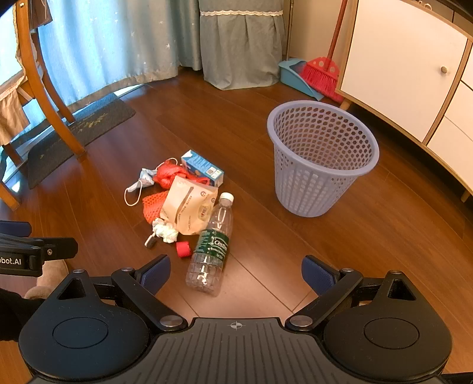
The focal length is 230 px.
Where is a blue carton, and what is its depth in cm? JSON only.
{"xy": [202, 167], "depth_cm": 61.1}
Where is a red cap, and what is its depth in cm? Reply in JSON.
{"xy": [183, 249], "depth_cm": 50.6}
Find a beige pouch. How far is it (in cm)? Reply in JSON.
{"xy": [189, 207], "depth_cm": 52.3}
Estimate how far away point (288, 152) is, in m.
0.399
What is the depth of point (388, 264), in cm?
49.1
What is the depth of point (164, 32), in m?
0.864
